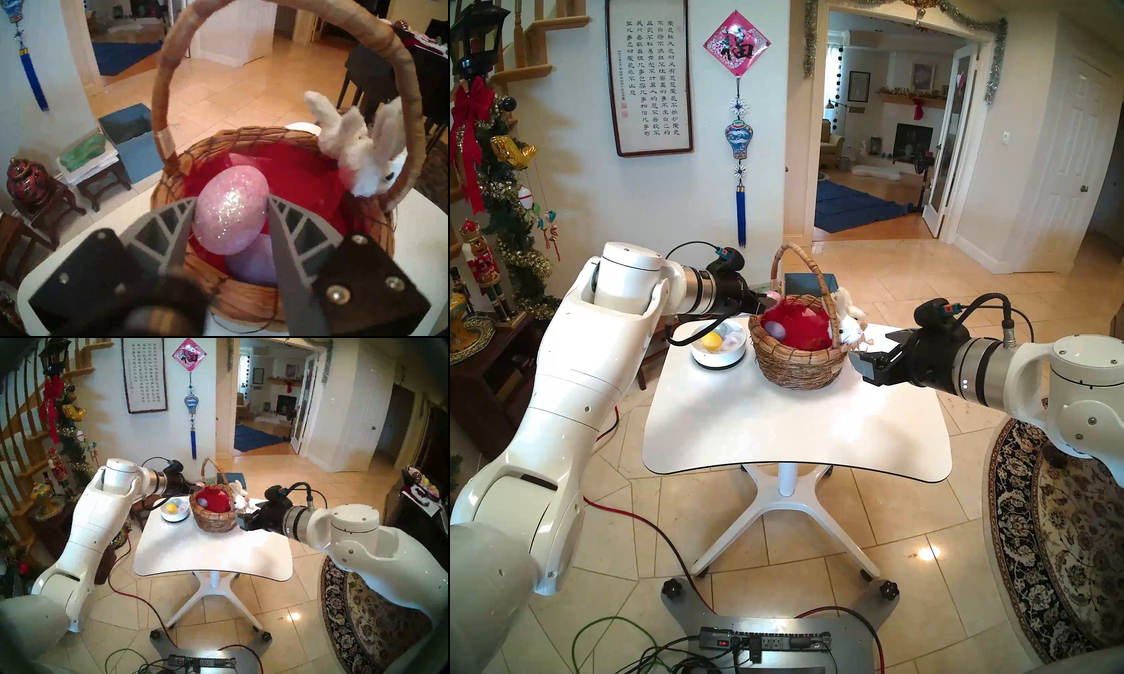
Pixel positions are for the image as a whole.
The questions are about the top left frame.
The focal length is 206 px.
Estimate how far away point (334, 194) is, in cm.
21.4
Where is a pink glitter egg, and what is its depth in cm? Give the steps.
Location: (231, 209)
Opposite edges: (222, 255), (241, 165)
Size in pixels = √((241 − 222)² + (255 − 165)²) = 92 px
Physical size ≈ 5.4 cm
Distance from the camera = focal length × physical size ÷ size in pixels = 206 × 5.4 ÷ 92 = 12.1 cm
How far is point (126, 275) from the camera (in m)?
0.059
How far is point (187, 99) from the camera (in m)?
2.215
